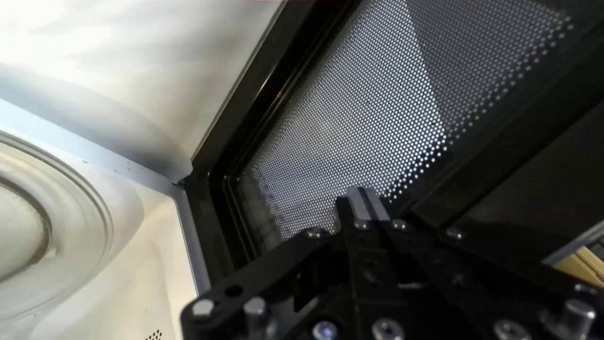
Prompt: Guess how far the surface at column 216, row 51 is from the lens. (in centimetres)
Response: 27.2 centimetres

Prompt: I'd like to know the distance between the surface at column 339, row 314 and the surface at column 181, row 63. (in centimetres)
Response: 24.7 centimetres

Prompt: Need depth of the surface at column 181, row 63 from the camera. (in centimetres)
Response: 26.7 centimetres

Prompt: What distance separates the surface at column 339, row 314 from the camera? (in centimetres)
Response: 8.2 centimetres

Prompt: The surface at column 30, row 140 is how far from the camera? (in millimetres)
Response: 225 millimetres

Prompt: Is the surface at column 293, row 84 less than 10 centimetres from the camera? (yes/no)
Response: no

